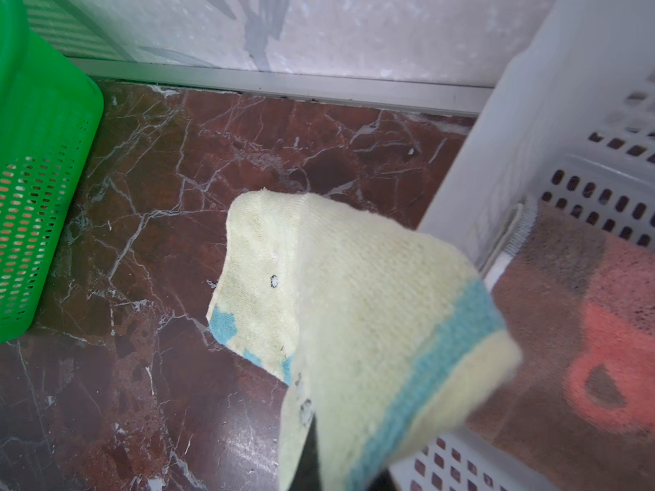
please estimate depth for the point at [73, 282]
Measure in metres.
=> 0.34 m
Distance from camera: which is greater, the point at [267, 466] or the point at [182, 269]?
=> the point at [182, 269]
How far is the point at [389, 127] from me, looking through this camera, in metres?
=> 0.23 m
